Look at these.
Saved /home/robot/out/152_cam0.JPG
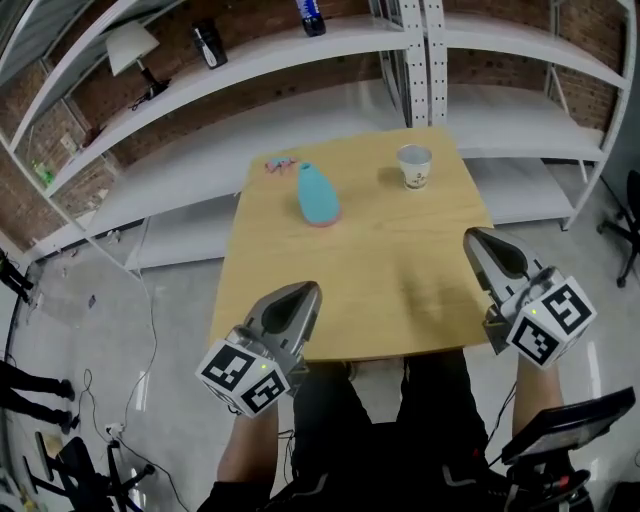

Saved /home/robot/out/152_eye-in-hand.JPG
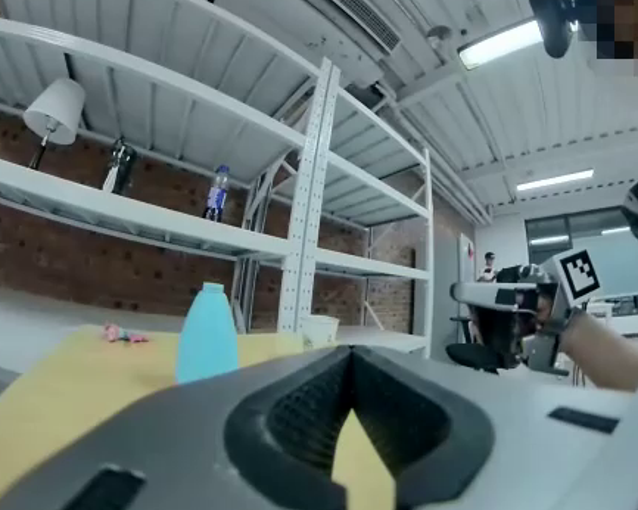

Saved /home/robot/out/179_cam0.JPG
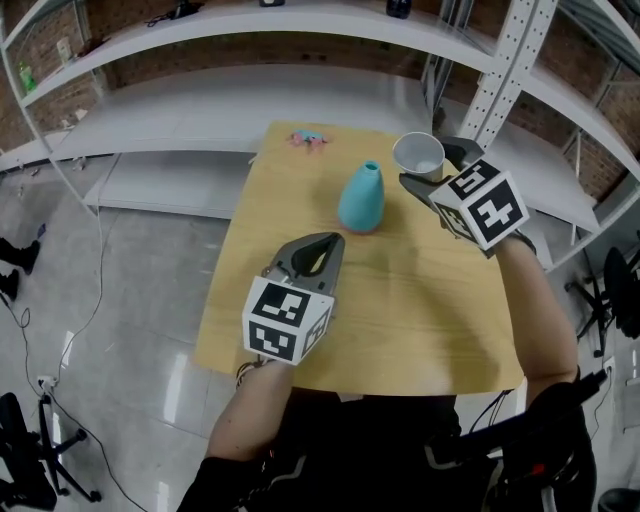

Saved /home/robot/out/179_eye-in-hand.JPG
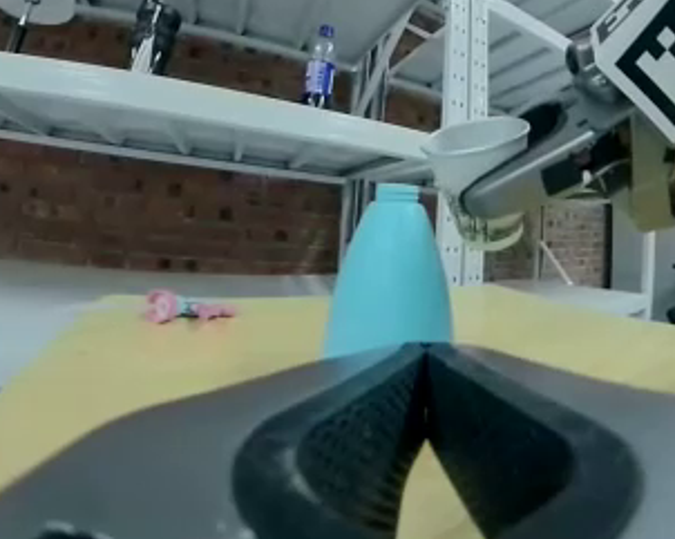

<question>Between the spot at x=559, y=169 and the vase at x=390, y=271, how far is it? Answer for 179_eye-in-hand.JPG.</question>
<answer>About 12cm</answer>
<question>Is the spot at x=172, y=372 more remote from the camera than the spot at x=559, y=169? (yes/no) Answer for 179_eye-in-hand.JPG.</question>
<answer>Yes</answer>
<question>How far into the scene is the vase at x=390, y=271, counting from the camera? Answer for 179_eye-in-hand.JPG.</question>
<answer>About 19cm</answer>
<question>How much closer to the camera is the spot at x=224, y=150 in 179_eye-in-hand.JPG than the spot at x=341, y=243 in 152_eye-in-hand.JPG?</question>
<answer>89cm</answer>
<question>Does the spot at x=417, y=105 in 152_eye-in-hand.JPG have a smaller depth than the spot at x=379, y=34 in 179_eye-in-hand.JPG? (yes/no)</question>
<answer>No</answer>
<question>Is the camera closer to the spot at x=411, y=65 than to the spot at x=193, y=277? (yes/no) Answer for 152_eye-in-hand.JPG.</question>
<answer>No</answer>
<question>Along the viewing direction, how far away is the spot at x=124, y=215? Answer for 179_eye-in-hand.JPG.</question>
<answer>About 103cm</answer>
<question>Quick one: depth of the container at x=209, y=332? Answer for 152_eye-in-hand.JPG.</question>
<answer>About 25cm</answer>
